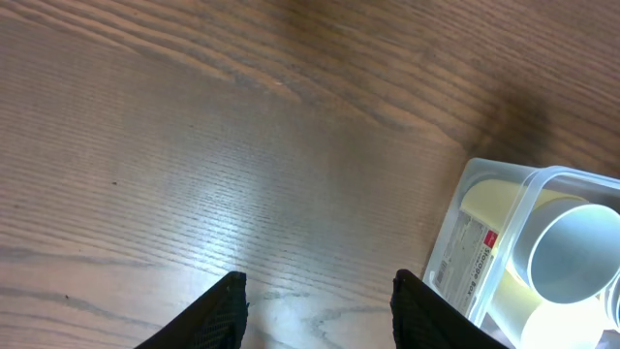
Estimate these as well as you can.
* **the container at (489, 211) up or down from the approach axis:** down
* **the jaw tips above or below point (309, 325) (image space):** above
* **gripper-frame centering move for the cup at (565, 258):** 18.9 cm right, 8.5 cm down
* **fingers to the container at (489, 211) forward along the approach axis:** 13.6 cm
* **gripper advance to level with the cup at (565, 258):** 11.0 cm
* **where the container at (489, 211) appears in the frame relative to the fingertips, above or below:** above
